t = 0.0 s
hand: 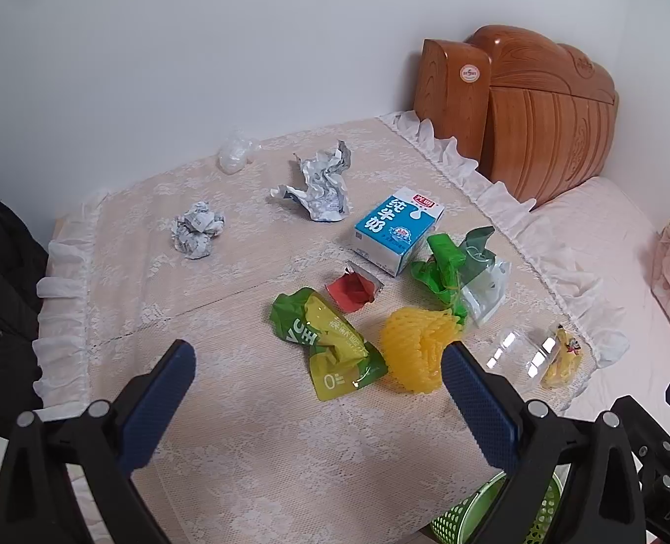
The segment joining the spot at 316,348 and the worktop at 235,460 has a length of 12.8 cm.
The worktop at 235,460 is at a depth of 21.6 cm.
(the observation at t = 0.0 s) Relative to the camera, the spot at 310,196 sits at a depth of 37.0 cm.
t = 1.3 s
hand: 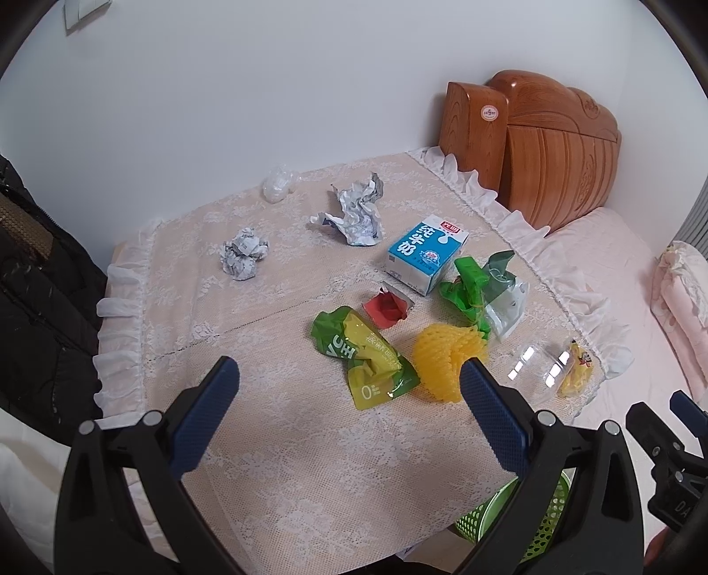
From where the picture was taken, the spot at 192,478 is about 19.3 cm away.
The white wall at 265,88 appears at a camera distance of 35.5 cm.
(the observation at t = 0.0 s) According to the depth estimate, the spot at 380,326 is 30.3 cm from the camera.
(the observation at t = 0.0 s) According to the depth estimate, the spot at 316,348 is 26.5 cm from the camera.
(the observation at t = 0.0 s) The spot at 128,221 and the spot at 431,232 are 43.0 cm apart.
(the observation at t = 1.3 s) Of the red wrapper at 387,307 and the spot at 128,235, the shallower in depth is the red wrapper at 387,307.
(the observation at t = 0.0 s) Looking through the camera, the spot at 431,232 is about 35.6 cm away.
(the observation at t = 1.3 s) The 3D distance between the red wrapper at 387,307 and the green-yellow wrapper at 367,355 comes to 6.8 cm.
